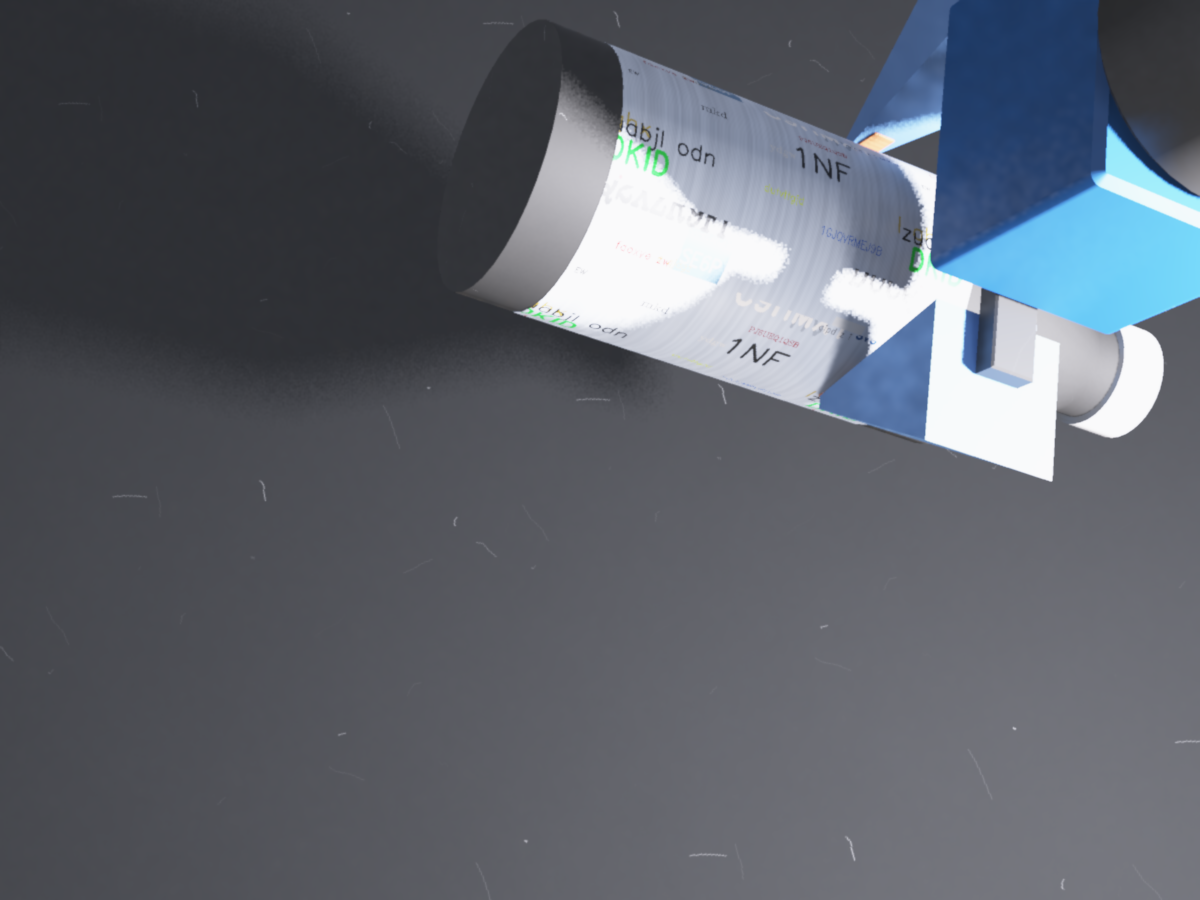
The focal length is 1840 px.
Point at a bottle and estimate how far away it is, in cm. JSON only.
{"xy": [716, 232], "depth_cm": 40.5}
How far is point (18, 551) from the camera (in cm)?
70.7
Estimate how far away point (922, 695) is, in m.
0.686
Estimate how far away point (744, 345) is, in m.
0.424
